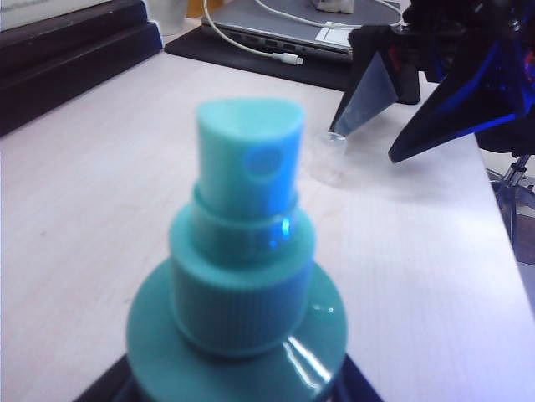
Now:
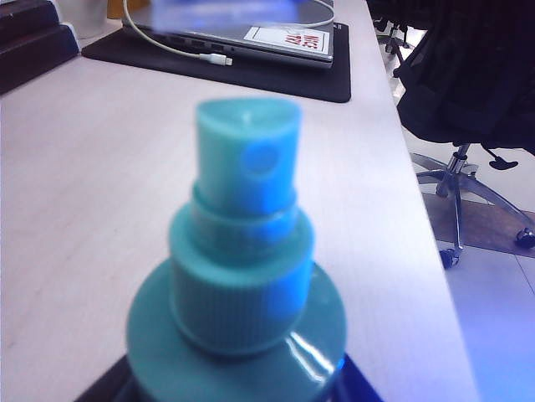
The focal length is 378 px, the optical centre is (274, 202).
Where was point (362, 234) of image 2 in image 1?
[436, 233]
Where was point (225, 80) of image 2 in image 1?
[296, 79]
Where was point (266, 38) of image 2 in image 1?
[336, 39]
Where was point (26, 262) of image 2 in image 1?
[133, 233]
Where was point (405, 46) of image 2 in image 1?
hidden
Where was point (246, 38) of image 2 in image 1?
[317, 38]
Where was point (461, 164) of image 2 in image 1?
[518, 176]
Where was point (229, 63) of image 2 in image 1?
[300, 62]
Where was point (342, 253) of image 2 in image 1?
[417, 249]
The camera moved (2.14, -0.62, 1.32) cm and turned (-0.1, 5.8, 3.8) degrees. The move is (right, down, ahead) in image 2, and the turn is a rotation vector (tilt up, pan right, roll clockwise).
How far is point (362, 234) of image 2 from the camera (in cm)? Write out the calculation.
Same point in image 1: (436, 233)
Lens distortion: small
Corrected for the turn = (436, 233) rotated by (0.1, -5.8, -3.8) degrees = (394, 222)
Parallax in x = 394 - 362 = 32 px
Pixels from centre = 394 - 274 = 120 px
Depth = (focal length · move right - pixels from centre · move ahead) / parallax = (378 · 2.14 - 120 · 1.32) / 32 = (808.92 - 158.4) / 32 = 650.52 / 32 = 20.3 cm
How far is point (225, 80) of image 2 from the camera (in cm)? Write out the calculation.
Same point in image 1: (296, 79)
Lens distortion: small
Corrected for the turn = (296, 79) rotated by (0.1, -5.8, -3.8) degrees = (249, 78)
Parallax in x = 249 - 225 = 24 px
Pixels from centre = 249 - 274 = -25 px
Depth = (focal length · move right - pixels from centre · move ahead) / parallax = (378 · 2.14 - (-25) · 1.32) / 24 = (808.92 - (-33)) / 24 = 841.92 / 24 = 35.1 cm
